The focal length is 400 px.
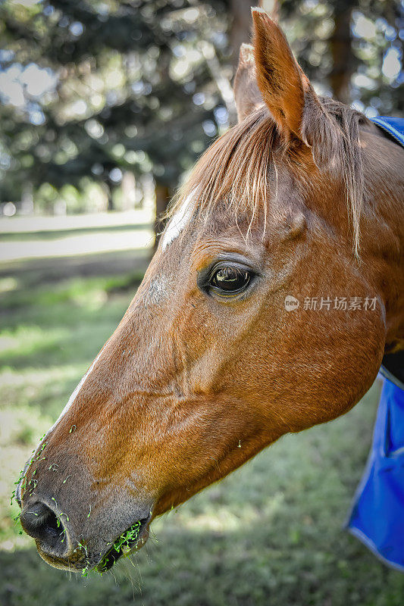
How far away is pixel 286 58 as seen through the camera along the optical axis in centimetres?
122

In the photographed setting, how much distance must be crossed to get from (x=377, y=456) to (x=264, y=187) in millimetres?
2067

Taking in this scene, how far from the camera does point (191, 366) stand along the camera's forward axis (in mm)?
1372

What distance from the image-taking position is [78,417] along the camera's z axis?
4.49 ft

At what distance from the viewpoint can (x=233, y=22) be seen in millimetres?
5109

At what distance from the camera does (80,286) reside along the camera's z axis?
1180 centimetres

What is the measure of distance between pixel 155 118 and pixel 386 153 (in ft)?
21.1

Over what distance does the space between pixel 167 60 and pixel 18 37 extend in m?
2.52

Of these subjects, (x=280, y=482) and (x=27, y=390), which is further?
(x=27, y=390)

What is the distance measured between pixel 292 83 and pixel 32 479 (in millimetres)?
1542

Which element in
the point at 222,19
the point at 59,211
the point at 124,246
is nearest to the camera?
the point at 222,19

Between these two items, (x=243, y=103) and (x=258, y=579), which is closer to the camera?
(x=243, y=103)

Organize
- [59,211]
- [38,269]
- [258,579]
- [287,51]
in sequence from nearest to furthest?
[287,51] → [258,579] → [38,269] → [59,211]

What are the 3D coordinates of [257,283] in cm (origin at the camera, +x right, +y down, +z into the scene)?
(19, -6, 133)

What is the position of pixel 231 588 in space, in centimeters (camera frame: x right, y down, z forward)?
(21, 199, 277)

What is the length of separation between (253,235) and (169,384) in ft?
1.92

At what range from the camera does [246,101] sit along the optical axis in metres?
1.93

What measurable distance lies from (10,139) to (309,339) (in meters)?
7.33

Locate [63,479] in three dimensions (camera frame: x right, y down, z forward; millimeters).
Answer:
(-455, 581, 1307)

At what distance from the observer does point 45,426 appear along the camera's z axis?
4.65m

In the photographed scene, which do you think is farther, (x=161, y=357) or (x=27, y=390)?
(x=27, y=390)

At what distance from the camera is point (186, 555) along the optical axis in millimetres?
3035

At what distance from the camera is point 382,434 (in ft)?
7.92
